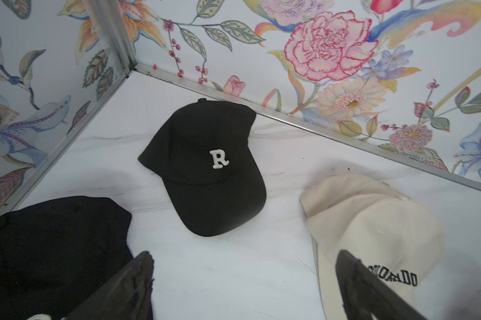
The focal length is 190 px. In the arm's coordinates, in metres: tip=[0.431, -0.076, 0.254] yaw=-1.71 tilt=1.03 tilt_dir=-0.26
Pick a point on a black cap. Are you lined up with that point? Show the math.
Black cap: at (197, 153)
Where the gripper would land, going straight down: (216, 273)
Gap right in the picture ~ -0.047 m
Gap up in the picture ~ 0.160 m
Picture right, in the arm's axes = (cos(yaw), sin(yaw)) = (cos(-1.71), sin(-1.71)) = (-0.139, -0.990)
Picture up, in the arm's axes = (-sin(yaw), cos(yaw)) = (0.990, -0.139)
Move = gap right * picture right + gap up * picture up = -0.047 * (-0.139, -0.990) + 0.160 * (0.990, -0.139) = (0.165, 0.024) m
Target = tip + move = (0.431, -0.076) + (0.165, 0.024) = (0.596, -0.052) m
Distance to move = sqrt(0.165**2 + 0.024**2) = 0.167 m
Lined up (within 0.02 m)? 0.167 >= 0.02, so no
